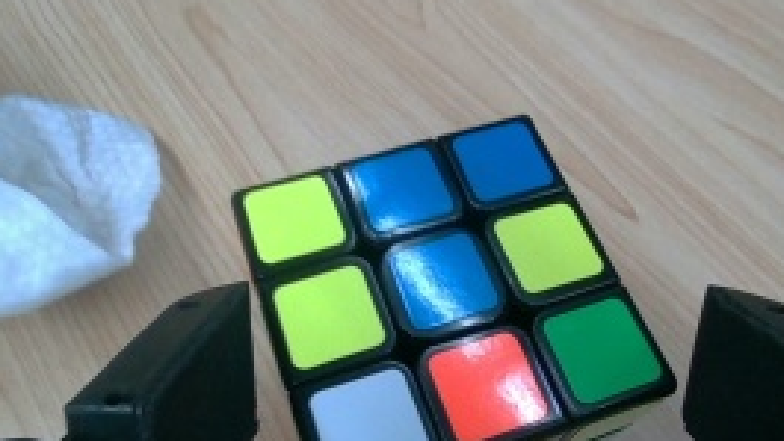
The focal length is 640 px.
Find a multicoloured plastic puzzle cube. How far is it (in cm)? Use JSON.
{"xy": [471, 362], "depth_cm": 8.3}
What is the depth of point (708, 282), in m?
0.17
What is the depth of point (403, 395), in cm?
8.1
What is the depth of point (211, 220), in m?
0.17
